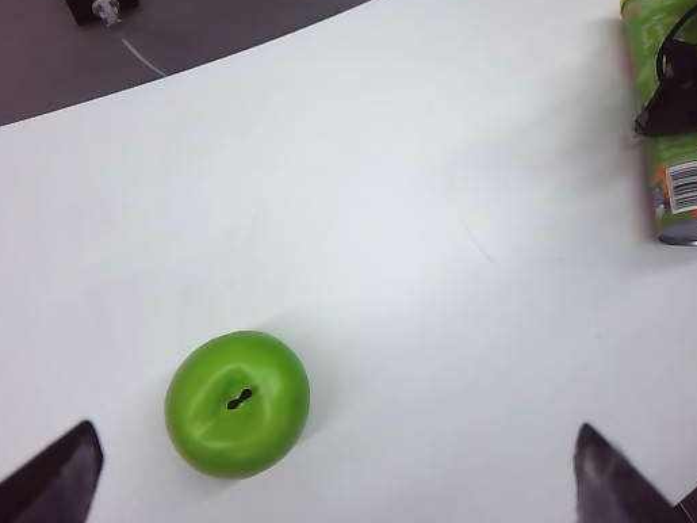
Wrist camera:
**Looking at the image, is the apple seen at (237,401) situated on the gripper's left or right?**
Left.

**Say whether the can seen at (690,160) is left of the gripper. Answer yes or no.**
No.

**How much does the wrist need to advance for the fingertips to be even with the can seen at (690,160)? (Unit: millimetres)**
326 mm.

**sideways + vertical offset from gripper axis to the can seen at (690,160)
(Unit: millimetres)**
Right 213 mm, down 105 mm.

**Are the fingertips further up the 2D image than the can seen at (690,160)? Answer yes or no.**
No.

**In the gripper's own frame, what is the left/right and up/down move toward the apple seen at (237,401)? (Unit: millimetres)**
Left 77 mm, down 179 mm.

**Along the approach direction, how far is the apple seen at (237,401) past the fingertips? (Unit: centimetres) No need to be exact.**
17 cm.

